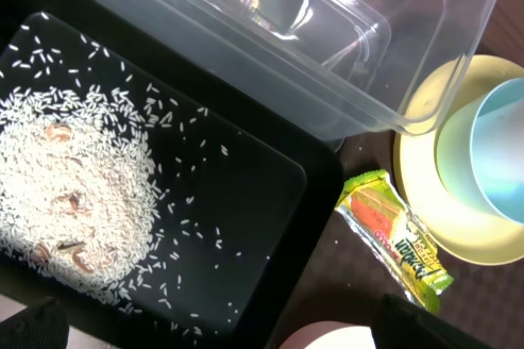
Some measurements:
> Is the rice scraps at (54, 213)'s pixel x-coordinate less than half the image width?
yes
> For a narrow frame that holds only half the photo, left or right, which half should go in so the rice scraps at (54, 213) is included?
left
